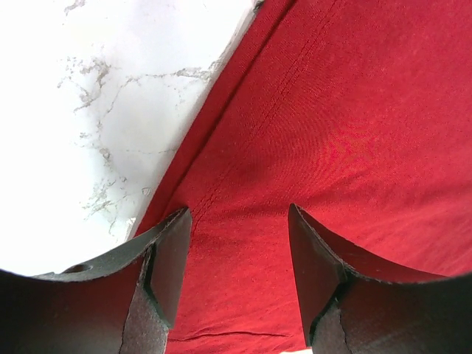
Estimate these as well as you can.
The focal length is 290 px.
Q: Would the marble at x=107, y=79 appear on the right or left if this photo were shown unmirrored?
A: left
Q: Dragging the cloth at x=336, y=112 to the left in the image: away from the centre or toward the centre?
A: toward the centre
